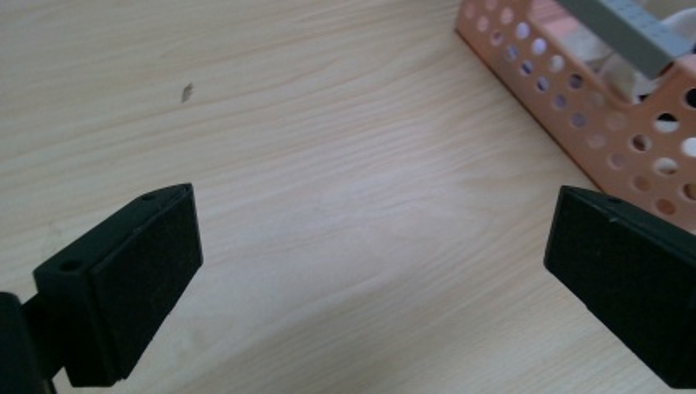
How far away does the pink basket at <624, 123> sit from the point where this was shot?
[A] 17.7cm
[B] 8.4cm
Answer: [A]
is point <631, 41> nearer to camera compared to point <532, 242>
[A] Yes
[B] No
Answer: [A]
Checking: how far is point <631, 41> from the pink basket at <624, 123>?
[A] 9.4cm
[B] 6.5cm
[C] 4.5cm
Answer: [C]
